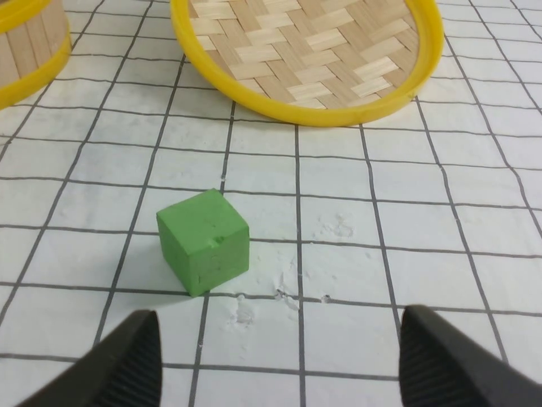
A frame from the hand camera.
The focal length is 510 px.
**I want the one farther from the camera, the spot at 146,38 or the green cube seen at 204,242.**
the spot at 146,38

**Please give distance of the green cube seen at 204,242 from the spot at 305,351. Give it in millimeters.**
approximately 70mm

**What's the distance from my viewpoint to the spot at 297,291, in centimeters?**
approximately 26.5cm

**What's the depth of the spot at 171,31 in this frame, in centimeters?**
approximately 48.1cm

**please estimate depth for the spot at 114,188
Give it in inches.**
approximately 12.5in

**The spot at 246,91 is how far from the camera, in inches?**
approximately 14.6in

